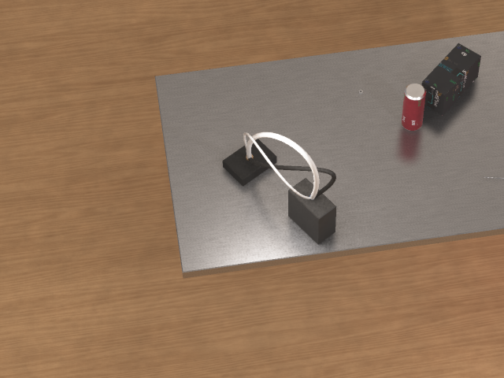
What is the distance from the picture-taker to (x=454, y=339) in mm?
4144

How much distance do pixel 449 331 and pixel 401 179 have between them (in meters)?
0.694

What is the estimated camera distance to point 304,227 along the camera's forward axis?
11.631ft

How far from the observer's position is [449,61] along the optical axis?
3.740m

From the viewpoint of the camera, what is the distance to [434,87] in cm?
369.4

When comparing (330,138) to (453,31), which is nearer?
(330,138)

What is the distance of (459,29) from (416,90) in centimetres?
121.9

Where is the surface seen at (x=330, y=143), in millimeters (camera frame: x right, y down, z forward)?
(197, -114, 3710)

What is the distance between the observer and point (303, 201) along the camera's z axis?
3.475 m

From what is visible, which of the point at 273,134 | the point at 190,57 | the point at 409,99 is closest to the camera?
the point at 273,134

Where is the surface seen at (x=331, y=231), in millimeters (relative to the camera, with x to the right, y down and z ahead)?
(192, 101, 3540)

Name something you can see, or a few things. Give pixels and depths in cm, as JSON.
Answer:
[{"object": "box", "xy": [450, 79], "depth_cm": 370.7}]

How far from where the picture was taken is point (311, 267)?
14.073 ft

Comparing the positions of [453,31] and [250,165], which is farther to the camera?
[453,31]

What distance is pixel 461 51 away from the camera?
375.7cm

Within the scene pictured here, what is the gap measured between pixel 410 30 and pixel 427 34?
55mm

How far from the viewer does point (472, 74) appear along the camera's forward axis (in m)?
3.773

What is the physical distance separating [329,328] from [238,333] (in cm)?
25.9
